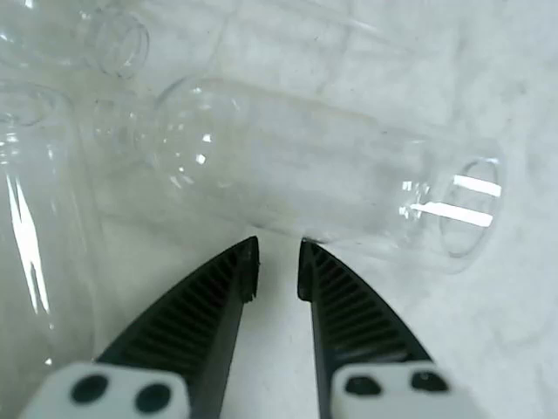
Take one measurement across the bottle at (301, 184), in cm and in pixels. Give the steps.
Real size: about 5.5 cm
Endpoints: (293, 234), (316, 102)
Size in pixels = sqrt((316 - 293)^2 + (234 - 102)^2) = 134 px
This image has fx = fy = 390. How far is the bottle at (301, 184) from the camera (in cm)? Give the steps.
Distance from the camera = focal length * real size / size in pixels = 390 * 5.5 / 134 = 16.0 cm
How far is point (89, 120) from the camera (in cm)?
14.8
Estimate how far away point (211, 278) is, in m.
0.115
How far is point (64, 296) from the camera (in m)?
0.139
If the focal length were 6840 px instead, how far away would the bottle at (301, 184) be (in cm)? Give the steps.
Distance from the camera = focal length * real size / size in pixels = 6840 * 5.5 / 134 = 280.7 cm
